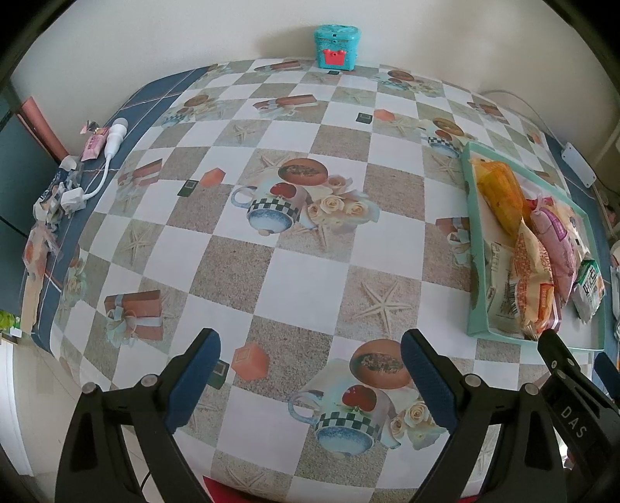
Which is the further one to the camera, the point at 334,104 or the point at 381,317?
the point at 334,104

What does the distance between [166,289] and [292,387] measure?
0.482ft

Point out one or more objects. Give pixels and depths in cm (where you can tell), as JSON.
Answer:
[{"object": "teal toy box", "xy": [336, 46]}, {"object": "tray", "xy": [476, 248], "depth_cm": 18.4}]

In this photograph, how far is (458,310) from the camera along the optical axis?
0.18m

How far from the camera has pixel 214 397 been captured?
0.531 feet

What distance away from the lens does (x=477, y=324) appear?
0.508 ft

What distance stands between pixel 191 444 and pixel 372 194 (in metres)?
0.29

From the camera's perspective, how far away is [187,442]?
0.474 ft

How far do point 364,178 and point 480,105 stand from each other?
0.37 meters

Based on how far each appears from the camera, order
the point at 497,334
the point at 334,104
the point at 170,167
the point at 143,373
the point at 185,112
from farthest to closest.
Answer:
the point at 185,112
the point at 334,104
the point at 170,167
the point at 143,373
the point at 497,334

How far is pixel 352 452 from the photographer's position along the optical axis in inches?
5.56

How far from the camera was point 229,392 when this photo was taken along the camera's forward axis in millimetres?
164

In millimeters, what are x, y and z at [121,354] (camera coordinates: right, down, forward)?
(-191, 90, 175)

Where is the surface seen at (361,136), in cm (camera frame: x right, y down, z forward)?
(6.4, -15.9, 25.6)

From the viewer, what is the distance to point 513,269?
6.13 inches

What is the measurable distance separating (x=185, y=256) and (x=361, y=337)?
177 mm

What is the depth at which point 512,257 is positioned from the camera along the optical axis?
0.17 m
